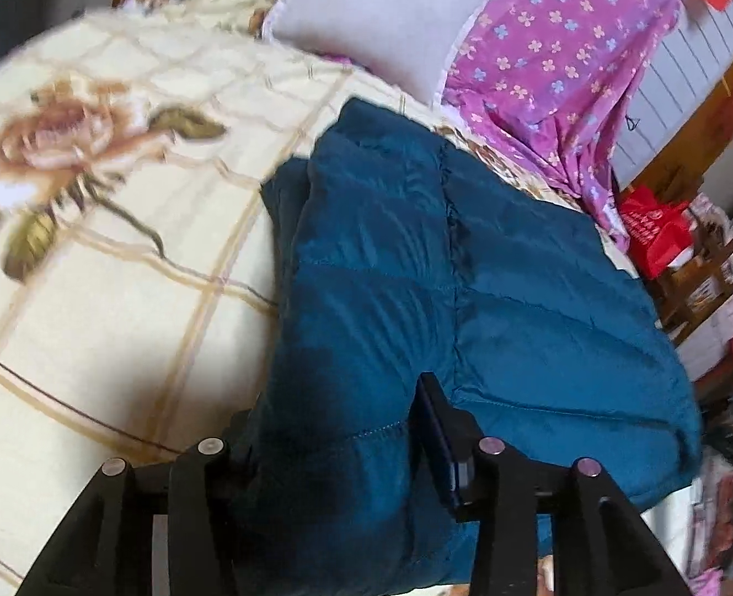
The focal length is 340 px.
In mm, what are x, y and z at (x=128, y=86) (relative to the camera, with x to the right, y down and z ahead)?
(-244, -219, 235)

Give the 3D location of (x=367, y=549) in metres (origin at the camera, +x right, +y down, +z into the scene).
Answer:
(0.001, 0.073, 0.079)

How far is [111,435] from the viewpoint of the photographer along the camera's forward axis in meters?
0.11

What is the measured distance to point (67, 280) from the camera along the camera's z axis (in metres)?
0.13

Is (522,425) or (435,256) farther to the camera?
(435,256)

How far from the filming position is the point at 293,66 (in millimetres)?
382

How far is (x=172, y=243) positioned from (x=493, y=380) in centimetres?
19.2

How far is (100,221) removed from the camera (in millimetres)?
159

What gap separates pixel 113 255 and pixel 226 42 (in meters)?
0.44

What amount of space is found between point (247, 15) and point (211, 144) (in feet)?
1.64

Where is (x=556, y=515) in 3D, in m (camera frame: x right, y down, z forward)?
(0.048, 0.055, 0.063)

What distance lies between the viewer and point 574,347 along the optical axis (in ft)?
0.58

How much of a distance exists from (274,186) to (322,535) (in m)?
0.21

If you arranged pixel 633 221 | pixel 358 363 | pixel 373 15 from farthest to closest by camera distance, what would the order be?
pixel 633 221 > pixel 373 15 > pixel 358 363

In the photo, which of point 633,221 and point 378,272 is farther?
point 633,221

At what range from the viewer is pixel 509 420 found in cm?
14.1

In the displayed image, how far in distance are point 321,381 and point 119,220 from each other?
6.64 inches

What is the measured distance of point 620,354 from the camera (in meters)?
0.19

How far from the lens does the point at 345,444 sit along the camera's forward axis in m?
0.09

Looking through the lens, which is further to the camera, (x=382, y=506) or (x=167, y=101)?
(x=167, y=101)

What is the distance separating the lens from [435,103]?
2.183 feet

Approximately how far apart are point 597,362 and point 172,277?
0.854 ft

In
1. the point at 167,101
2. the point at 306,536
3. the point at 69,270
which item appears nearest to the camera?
the point at 306,536
